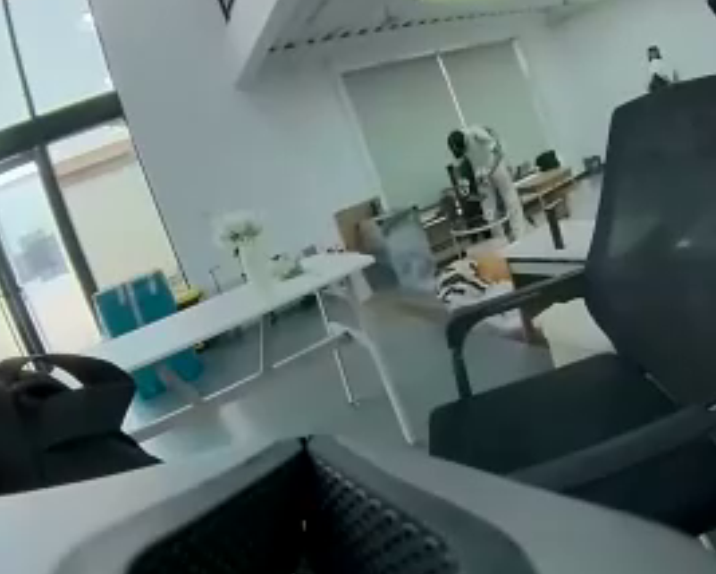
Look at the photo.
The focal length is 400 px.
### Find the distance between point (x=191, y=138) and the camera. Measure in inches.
147.3 in

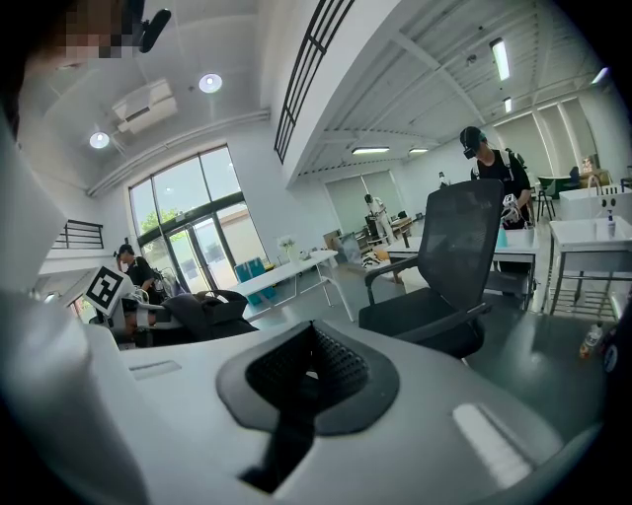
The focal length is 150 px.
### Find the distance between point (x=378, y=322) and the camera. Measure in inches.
27.8 in

